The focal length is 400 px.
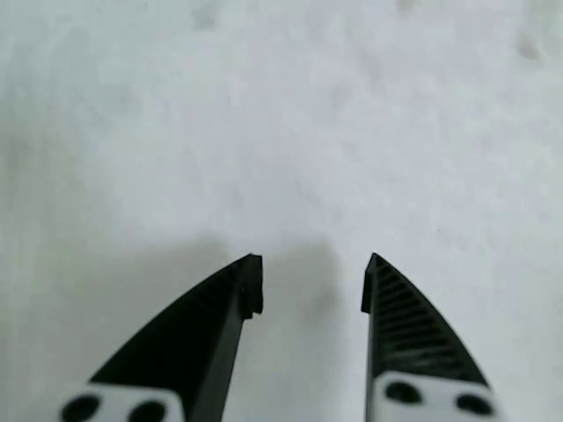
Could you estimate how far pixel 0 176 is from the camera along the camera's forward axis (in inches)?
5.86

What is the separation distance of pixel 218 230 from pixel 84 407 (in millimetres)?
77

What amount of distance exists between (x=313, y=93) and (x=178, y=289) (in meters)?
0.087

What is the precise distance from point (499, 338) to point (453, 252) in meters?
0.031

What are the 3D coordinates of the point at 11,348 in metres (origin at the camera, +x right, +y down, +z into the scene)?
(-0.095, 0.048, 0.140)

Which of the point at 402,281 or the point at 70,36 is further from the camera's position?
the point at 70,36

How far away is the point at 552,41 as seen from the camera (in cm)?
14.6

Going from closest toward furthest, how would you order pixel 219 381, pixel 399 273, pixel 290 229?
pixel 219 381, pixel 399 273, pixel 290 229

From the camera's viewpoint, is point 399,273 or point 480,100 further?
point 480,100

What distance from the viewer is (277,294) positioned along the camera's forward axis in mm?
138

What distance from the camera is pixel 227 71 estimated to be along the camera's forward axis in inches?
5.93

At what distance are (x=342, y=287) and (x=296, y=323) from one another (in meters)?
0.020

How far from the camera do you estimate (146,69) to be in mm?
152

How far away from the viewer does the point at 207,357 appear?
88 millimetres

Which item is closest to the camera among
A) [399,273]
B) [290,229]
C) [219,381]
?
[219,381]

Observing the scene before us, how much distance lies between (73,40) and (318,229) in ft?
0.394

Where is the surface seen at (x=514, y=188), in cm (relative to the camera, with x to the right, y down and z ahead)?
(8.1, -0.8, 13.9)

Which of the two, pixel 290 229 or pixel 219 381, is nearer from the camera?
pixel 219 381

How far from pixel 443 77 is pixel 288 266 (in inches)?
3.51

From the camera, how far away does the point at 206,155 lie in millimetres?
147

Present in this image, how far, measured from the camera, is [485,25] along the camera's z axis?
148 millimetres

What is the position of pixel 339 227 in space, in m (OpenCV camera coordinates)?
(0.020, 0.006, 0.141)

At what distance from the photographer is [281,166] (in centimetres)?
14.5
